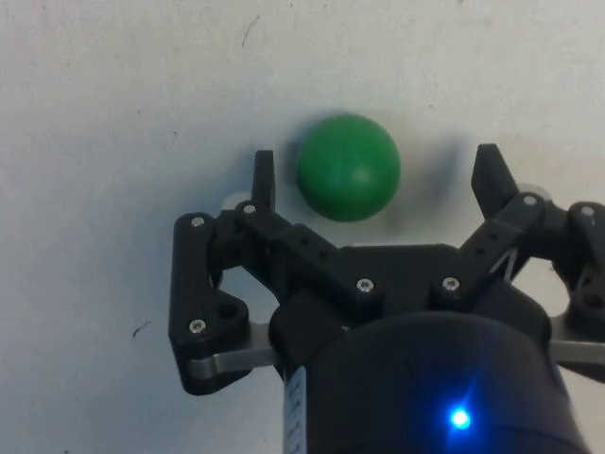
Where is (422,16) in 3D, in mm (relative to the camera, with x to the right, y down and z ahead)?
(46, -85, 224)

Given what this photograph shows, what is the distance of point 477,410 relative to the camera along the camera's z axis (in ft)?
0.334

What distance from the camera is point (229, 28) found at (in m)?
0.222

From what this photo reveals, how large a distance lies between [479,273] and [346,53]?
0.126 meters

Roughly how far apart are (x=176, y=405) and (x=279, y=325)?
25.1 cm

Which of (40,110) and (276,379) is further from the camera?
(276,379)

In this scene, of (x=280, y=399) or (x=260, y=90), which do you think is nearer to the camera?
(x=260, y=90)

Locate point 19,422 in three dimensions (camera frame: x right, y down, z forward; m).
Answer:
(-0.178, 0.116, 0.362)

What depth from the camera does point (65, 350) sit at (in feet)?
1.069

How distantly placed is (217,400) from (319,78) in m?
0.219

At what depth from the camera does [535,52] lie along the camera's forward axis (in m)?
0.236

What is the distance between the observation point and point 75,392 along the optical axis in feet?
1.142

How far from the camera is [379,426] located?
10.1 centimetres

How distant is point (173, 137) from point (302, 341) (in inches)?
5.72

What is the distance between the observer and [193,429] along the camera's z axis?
381 mm

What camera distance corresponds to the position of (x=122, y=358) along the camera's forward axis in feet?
1.094

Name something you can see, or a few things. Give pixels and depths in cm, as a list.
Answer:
- ball (349, 167): 21.8 cm

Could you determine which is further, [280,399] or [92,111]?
[280,399]
